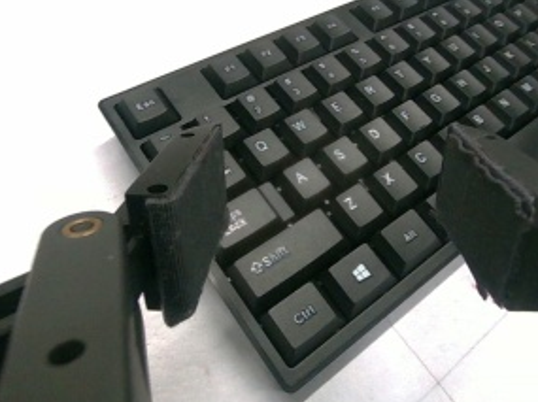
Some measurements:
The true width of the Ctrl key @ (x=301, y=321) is 0.8 inches.
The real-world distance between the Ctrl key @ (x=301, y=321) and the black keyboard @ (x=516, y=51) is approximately 6.8 inches.
